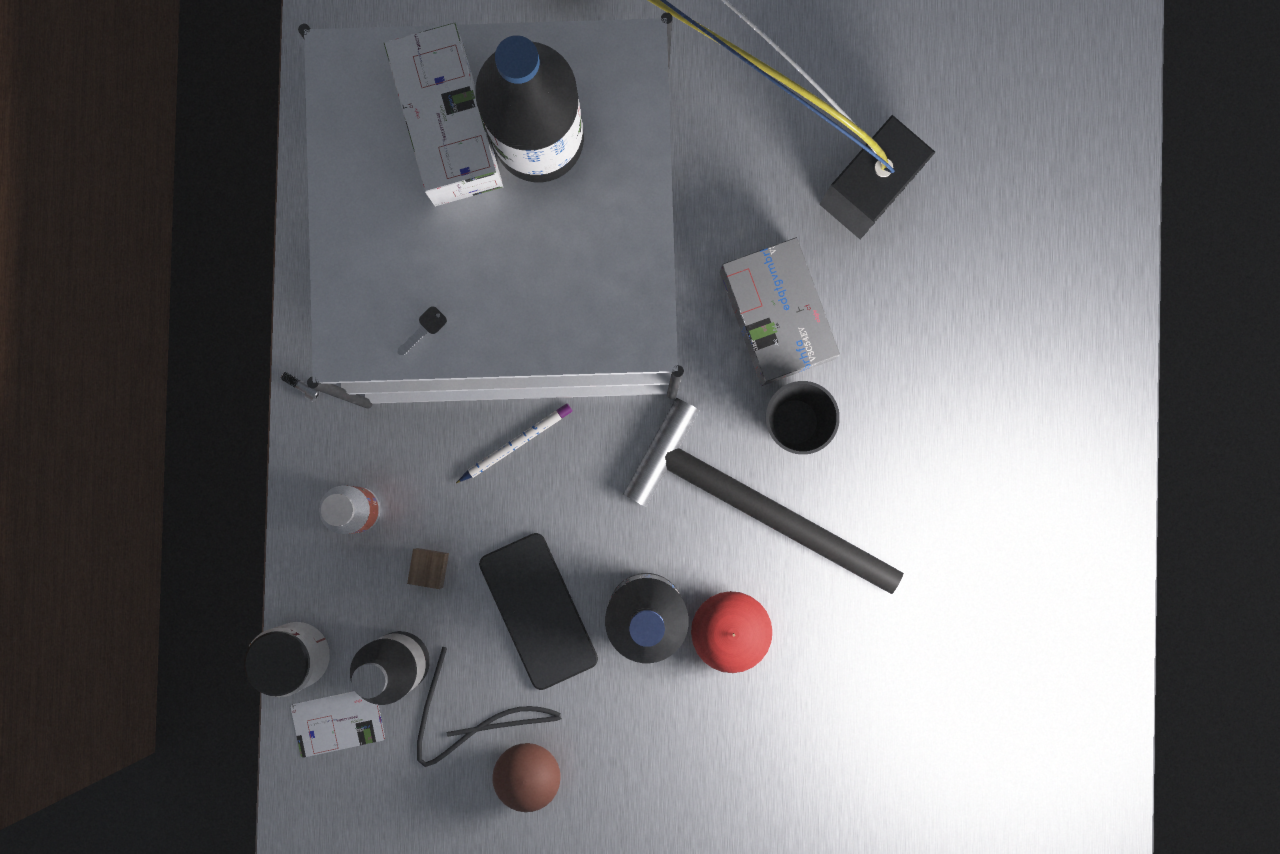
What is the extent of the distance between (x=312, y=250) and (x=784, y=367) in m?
0.500

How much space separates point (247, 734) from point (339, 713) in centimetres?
92.7

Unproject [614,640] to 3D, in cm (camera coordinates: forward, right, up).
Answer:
(180.7, -2.3, -19.2)

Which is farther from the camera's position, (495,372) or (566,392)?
(566,392)

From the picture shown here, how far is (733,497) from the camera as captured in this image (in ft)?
6.507

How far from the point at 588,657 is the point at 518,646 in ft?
0.231

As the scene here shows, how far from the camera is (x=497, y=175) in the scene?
5.313 ft

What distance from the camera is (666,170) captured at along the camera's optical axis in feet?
5.516

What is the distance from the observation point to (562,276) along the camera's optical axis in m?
1.678

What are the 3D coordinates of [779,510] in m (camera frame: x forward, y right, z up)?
(1.984, 0.138, -0.083)

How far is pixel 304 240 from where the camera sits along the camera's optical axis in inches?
79.47

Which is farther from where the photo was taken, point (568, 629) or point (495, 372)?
point (568, 629)

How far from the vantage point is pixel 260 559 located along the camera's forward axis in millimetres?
2884

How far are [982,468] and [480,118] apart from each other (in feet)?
2.243

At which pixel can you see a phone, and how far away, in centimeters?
(538, 611), 199.5 centimeters

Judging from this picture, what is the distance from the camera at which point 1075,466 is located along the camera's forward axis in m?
2.009

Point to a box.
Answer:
(443, 114)

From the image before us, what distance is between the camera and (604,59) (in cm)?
168.5
